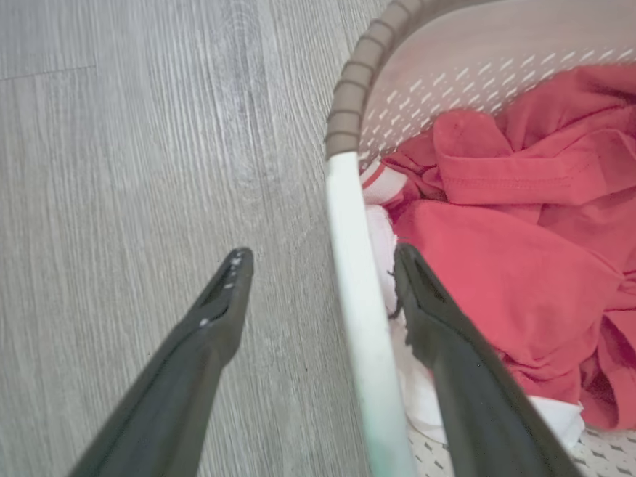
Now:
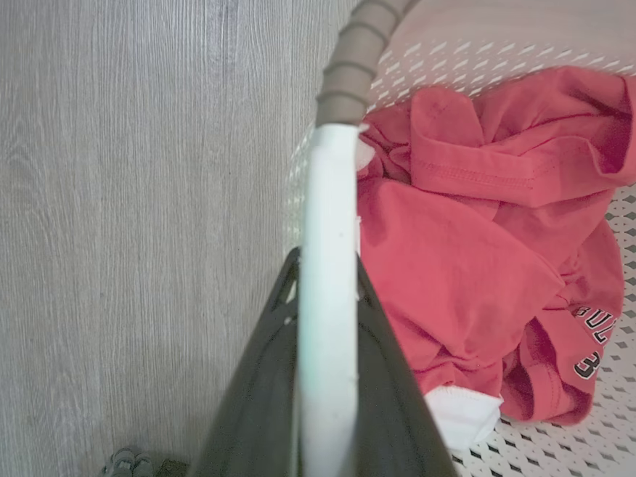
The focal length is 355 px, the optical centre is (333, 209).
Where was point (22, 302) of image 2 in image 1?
out of view
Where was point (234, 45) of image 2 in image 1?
[273, 149]
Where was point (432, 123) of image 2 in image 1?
moved
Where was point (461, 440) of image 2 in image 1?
out of view
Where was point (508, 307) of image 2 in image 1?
moved
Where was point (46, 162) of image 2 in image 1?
[2, 430]
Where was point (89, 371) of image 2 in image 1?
out of view
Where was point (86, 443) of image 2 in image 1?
out of view
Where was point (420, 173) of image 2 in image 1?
moved
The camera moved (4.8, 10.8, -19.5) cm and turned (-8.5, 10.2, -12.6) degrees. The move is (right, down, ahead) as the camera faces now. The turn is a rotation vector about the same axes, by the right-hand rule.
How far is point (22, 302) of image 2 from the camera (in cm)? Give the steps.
Same point in image 1: out of view, so can't triangulate
Depth ≈ 37.8 cm
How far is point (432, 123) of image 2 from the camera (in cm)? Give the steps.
Same point in image 1: it moved, so can't triangulate
Depth ≈ 18.0 cm
